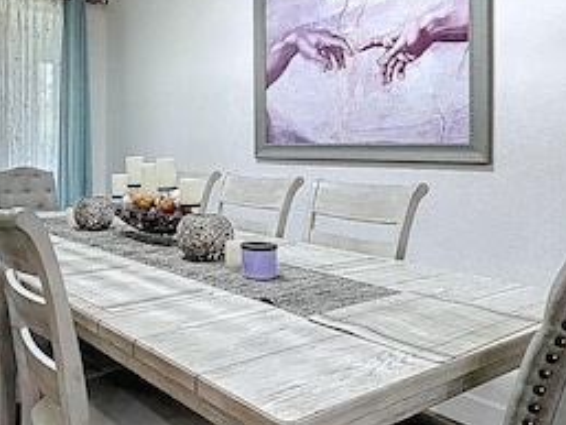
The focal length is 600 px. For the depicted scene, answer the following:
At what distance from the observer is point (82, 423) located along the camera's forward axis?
115 cm

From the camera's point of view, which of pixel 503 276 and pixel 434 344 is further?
pixel 503 276

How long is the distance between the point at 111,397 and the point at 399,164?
67.6 inches

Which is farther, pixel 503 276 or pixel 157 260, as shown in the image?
pixel 503 276

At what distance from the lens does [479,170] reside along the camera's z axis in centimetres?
251

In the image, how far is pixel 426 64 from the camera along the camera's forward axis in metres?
2.59

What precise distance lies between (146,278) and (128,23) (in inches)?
133

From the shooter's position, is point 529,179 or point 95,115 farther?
point 95,115

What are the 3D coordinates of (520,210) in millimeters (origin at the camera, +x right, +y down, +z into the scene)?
(838, -29, 2414)

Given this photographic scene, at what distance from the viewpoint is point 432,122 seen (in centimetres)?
260

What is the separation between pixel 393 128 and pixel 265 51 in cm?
94

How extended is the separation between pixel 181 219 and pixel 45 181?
1714mm

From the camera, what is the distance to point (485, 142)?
246 cm

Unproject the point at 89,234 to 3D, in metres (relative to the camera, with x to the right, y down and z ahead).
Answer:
(-0.78, 0.08, 2.30)

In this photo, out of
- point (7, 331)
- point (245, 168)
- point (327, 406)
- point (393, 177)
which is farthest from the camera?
point (245, 168)

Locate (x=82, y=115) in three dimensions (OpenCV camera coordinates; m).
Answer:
(-1.56, -0.75, 4.39)

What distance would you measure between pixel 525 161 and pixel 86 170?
315 centimetres

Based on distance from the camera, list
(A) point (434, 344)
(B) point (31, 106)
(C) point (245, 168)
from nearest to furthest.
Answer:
(A) point (434, 344)
(C) point (245, 168)
(B) point (31, 106)

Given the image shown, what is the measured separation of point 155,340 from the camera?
1.11 metres

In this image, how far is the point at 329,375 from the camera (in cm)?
102

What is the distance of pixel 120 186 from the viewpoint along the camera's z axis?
8.22ft

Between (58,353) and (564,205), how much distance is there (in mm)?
1843

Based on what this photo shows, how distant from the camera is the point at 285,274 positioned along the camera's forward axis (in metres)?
1.71
